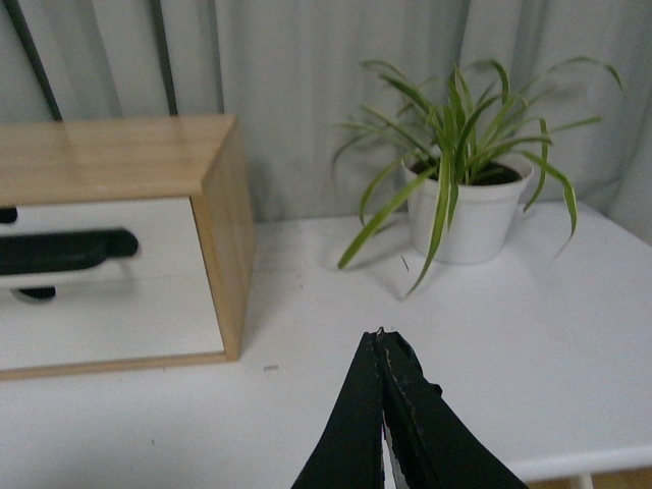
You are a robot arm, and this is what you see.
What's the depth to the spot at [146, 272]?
roughly 14.6in
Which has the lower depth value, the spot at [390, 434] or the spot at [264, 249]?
the spot at [390, 434]
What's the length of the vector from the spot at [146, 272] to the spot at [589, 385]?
roughly 17.8in
